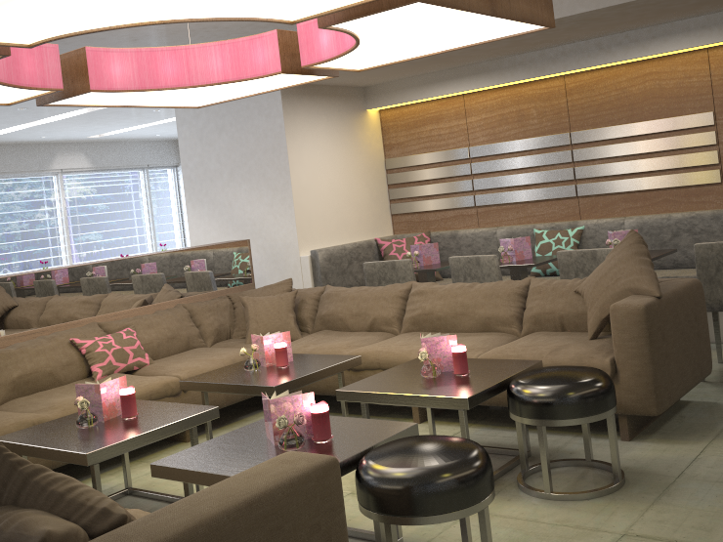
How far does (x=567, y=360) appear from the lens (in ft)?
13.2

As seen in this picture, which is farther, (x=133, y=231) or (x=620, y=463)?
(x=133, y=231)

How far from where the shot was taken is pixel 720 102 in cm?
594

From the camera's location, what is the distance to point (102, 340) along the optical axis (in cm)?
486

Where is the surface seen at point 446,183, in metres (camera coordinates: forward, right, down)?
(7.35, 0.73, -0.75)

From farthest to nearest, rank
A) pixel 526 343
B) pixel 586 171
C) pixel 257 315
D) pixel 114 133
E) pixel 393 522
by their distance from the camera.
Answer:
pixel 114 133 > pixel 586 171 > pixel 257 315 > pixel 526 343 > pixel 393 522

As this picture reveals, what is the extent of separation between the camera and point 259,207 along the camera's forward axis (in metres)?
6.97

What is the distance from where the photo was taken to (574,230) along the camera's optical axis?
6.50 metres

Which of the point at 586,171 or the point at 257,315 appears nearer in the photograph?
the point at 257,315

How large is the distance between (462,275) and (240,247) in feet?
5.43

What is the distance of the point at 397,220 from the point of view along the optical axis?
7.74 meters

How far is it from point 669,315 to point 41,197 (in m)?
10.4

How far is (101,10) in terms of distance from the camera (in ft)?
8.73

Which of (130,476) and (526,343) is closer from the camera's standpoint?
(130,476)

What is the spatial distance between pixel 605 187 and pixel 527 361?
9.95ft

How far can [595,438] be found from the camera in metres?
4.04

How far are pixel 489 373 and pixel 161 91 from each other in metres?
2.27

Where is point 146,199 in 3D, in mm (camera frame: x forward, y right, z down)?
(13695, -3432, -1138)

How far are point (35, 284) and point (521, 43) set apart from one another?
362 centimetres

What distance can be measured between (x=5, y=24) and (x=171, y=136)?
429 inches

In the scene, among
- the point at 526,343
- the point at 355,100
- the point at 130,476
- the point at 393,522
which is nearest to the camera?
the point at 393,522

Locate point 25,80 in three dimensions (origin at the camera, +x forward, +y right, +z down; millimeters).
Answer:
(3897, -1541, -873)

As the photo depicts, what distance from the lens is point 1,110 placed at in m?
8.59
